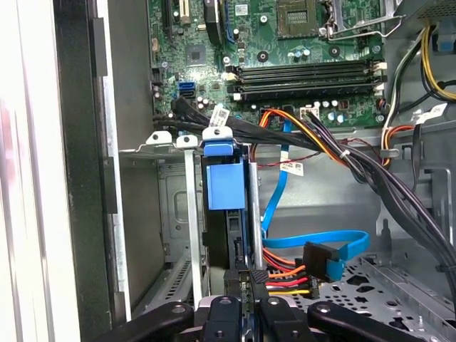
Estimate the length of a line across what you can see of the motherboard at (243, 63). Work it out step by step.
Physical span: about 23.7 cm
Edge pixels: (152, 63), (384, 63)
Span in pixels = 384 - 152 = 232 px
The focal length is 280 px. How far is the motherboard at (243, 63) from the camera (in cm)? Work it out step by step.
Depth = focal length * physical span / span in pixels = 280 * 23.7 / 232 = 28.6 cm
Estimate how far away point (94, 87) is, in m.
0.151
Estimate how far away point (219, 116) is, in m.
0.232
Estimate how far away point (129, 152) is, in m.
0.168
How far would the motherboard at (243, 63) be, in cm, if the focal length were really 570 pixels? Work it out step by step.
Depth = focal length * physical span / span in pixels = 570 * 23.7 / 232 = 58.2 cm
